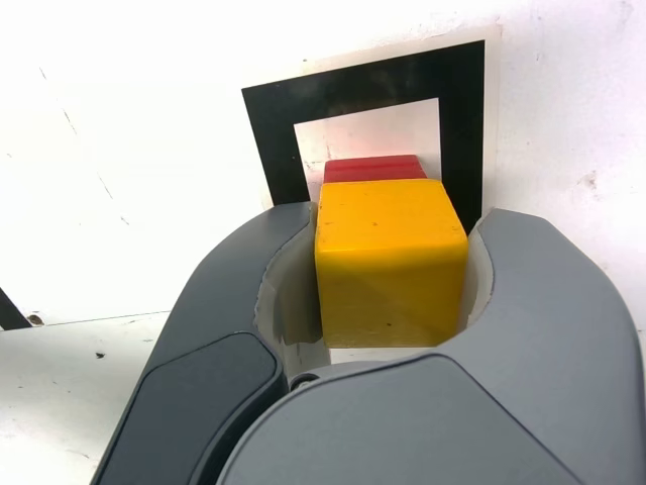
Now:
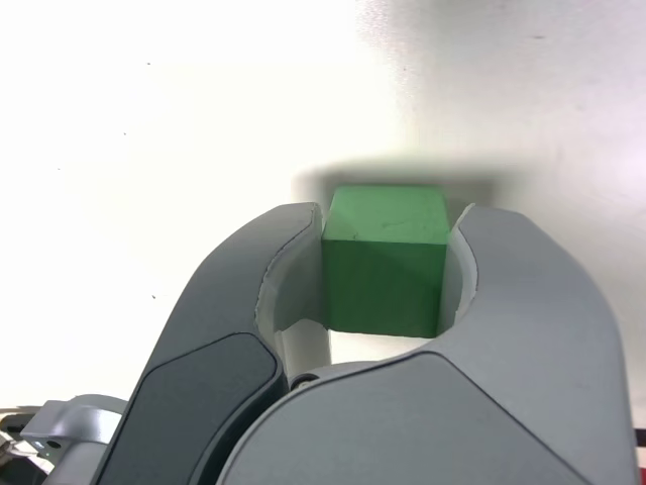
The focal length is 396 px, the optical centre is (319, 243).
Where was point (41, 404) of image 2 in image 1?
out of view
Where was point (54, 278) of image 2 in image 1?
out of view
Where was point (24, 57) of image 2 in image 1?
out of view
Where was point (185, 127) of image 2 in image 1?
out of view
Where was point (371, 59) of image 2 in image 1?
out of view
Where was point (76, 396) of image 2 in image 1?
out of view
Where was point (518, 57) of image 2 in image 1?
out of view
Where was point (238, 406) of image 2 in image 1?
on the gripper
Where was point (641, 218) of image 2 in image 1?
out of view
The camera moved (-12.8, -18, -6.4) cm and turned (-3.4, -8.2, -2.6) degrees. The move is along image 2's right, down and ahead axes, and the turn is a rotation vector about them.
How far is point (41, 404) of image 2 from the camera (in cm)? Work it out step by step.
Same point in image 1: out of view, so can't triangulate
Depth by eye ≈ 33.0 cm
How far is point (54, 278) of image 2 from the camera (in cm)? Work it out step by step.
Same point in image 1: out of view, so can't triangulate
Depth by eye ≈ 23.0 cm
